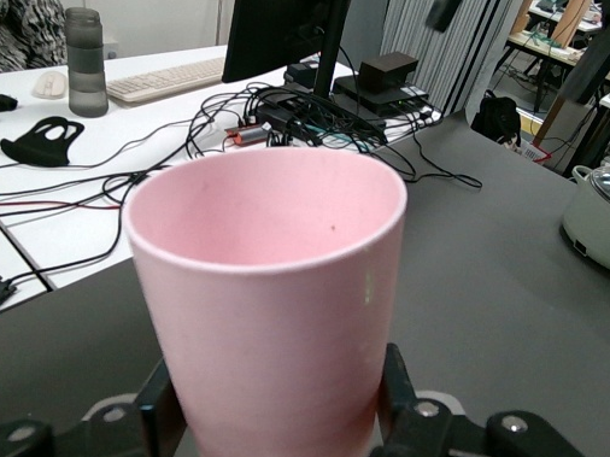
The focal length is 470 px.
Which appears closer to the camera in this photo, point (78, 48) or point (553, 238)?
point (78, 48)

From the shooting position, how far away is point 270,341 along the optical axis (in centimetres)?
9.2

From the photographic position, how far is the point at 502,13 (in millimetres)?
1211

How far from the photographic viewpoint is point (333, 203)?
13.7 cm

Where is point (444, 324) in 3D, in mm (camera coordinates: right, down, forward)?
(218, 151, 733)

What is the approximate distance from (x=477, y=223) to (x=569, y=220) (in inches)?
8.10

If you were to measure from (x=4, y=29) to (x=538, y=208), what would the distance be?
1576mm

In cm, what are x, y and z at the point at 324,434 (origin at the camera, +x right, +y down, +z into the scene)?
(0.5, 4.9, 11.2)

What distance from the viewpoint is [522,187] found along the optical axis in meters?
1.149

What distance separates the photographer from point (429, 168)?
1120mm

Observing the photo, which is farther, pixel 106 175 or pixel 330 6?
pixel 330 6

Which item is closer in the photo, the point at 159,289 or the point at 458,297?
the point at 159,289

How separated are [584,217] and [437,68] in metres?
0.671

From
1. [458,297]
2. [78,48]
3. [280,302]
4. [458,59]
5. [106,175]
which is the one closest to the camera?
[280,302]

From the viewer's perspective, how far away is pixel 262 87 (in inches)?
51.16

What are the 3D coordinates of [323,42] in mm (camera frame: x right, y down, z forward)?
(43, -431, 1064)

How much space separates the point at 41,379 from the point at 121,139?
56.1 cm

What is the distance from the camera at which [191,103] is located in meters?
1.162

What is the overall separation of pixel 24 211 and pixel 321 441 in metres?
0.786

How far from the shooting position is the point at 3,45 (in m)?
1.379

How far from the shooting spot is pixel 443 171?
1.123 meters

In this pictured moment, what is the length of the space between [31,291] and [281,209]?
0.620m

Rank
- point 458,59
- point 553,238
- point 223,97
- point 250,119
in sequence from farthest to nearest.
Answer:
point 458,59
point 223,97
point 250,119
point 553,238
